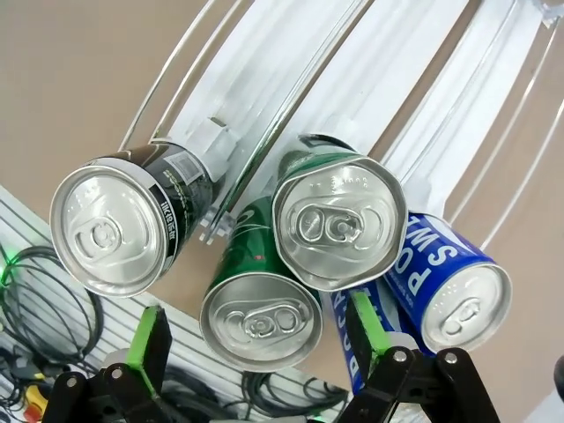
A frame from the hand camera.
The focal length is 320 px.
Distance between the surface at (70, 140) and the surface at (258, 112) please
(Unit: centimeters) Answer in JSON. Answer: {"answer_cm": 17.0}
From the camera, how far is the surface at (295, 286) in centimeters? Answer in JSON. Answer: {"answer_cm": 12.0}
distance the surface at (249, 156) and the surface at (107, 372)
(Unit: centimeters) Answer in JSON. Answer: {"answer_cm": 18.2}
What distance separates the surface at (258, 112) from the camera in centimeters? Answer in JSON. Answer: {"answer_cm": 22.6}
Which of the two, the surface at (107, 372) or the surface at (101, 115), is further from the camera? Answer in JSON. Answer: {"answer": "surface at (101, 115)"}
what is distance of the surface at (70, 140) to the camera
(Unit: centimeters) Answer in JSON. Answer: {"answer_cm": 23.4}
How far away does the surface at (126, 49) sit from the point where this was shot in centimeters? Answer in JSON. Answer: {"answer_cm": 21.4}
